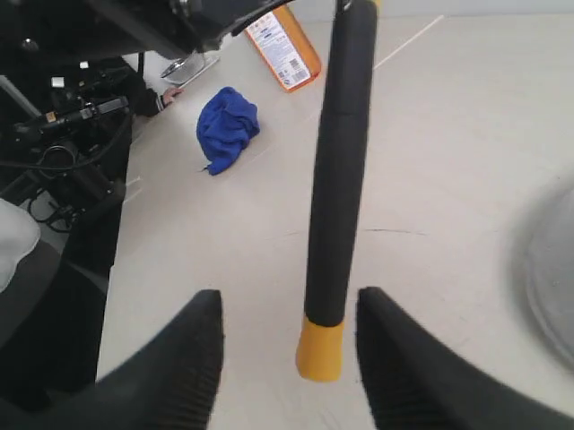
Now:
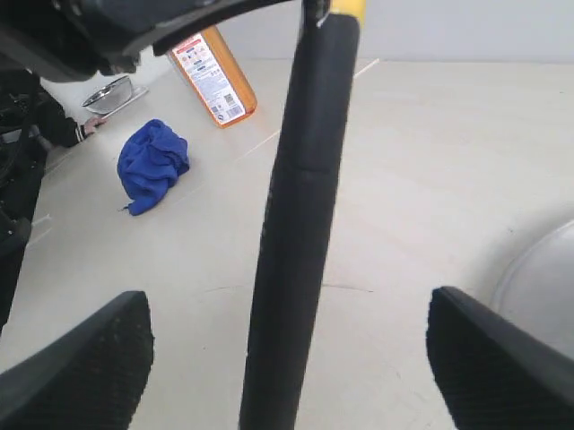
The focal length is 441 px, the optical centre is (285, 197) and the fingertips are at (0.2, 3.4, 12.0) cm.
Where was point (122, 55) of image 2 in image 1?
[213, 40]
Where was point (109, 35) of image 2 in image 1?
[206, 28]
